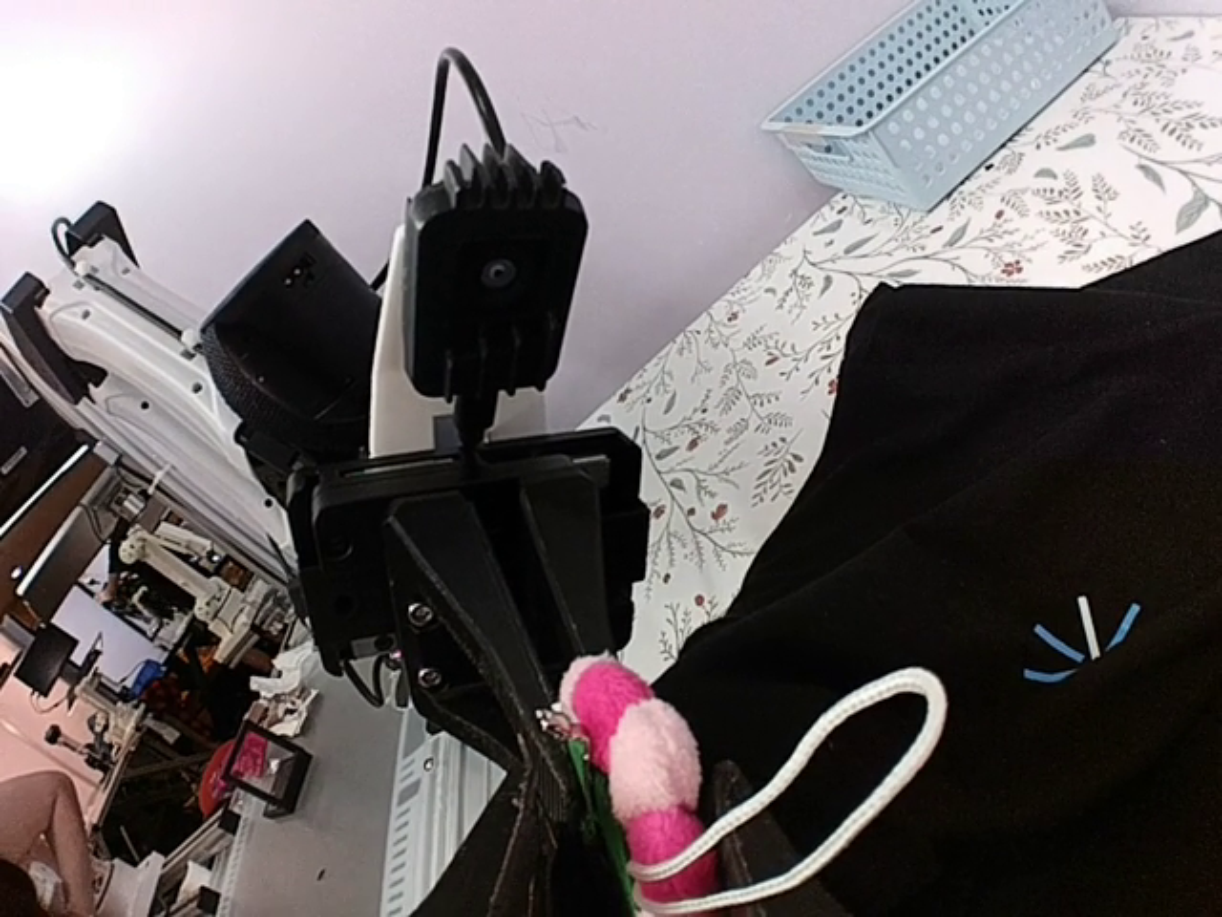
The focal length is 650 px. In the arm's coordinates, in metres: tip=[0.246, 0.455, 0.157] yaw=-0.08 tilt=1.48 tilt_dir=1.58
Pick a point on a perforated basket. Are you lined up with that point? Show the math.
Perforated basket: at (919, 106)
Going straight down, the gripper lands at: (934, 915)
Gap right in the picture ≈ 0.221 m, after correcting for the viewing angle (in raw pixels, the point is left of the landing spot)
Gap up in the picture ≈ 0.384 m
Picture right, in the arm's axes = (cos(yaw), sin(yaw)) = (cos(-0.08), sin(-0.08)) = (0.997, -0.080)
Picture up, in the arm's axes = (-sin(yaw), cos(yaw)) = (0.080, 0.997)
Move = gap right * picture right + gap up * picture up = 0.221 * (0.997, -0.080) + 0.384 * (0.080, 0.997) = (0.251, 0.365) m
Target = tip + move = (0.246, 0.455) + (0.251, 0.365) = (0.497, 0.820) m
Length of the move = sqrt(0.251^2 + 0.365^2) = 0.443 m
Lined up (within 0.02 m)? 0.443 >= 0.02, so no
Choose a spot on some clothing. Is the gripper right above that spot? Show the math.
Clothing: at (1016, 476)
Going straight down, the gripper lands at: (934, 915)
Gap right in the picture ≈ 0.094 m
Gap up in the picture ≈ 0.131 m
Picture right, in the arm's axes = (cos(yaw), sin(yaw)) = (cos(-0.08), sin(-0.08)) = (0.997, -0.080)
Picture up, in the arm's axes = (-sin(yaw), cos(yaw)) = (0.080, 0.997)
Move = gap right * picture right + gap up * picture up = 0.094 * (0.997, -0.080) + 0.131 * (0.080, 0.997) = (0.104, 0.123) m
Target = tip + move = (0.246, 0.455) + (0.104, 0.123) = (0.350, 0.578) m
Length of the move = sqrt(0.104^2 + 0.123^2) = 0.161 m
Lined up (within 0.02 m)? 0.161 >= 0.02, so no
